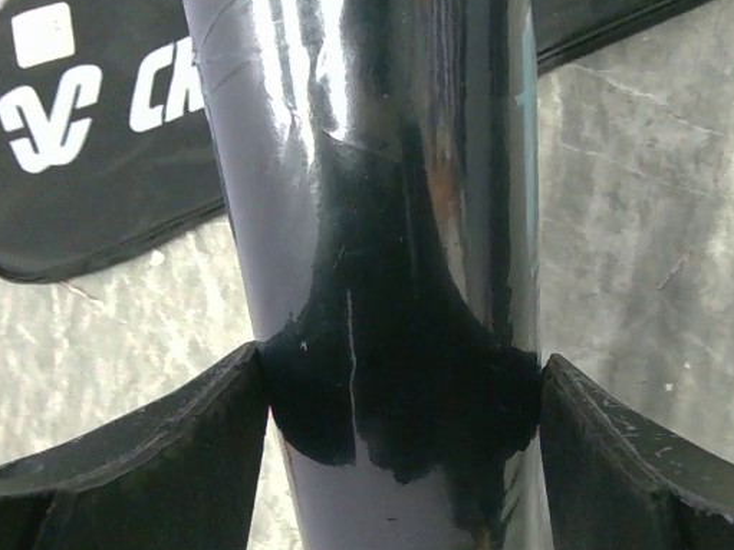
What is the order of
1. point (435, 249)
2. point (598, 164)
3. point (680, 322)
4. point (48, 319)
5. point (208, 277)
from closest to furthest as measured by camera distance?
1. point (435, 249)
2. point (680, 322)
3. point (598, 164)
4. point (208, 277)
5. point (48, 319)

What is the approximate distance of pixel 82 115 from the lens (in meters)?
0.456

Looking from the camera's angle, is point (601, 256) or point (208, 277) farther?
point (208, 277)

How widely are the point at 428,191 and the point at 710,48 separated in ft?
0.593

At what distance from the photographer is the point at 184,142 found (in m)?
0.393

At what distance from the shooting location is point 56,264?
45.5cm

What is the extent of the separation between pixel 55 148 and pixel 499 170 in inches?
17.17

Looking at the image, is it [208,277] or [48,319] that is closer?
[208,277]

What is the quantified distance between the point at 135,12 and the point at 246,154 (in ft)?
1.194

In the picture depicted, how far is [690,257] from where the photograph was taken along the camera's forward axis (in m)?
0.225

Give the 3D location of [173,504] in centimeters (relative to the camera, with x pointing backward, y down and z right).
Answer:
(-9.2, 3.3, -2.8)

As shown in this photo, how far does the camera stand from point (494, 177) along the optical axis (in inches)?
4.53

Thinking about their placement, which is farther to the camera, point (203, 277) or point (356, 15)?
point (203, 277)

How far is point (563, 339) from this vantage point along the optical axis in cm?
25.2

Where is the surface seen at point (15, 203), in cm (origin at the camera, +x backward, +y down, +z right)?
(-48.7, -5.2, -25.8)

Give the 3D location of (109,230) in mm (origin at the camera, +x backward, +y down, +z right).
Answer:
(-427, -29, -167)

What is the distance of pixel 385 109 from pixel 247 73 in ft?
0.086

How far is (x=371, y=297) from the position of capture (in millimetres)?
116

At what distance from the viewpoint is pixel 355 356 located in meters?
0.120

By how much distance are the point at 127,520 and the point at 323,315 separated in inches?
2.02

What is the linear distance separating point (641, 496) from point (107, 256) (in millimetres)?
413

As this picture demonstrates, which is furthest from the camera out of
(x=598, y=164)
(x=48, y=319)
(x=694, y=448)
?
(x=48, y=319)

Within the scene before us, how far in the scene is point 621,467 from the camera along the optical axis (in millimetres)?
81
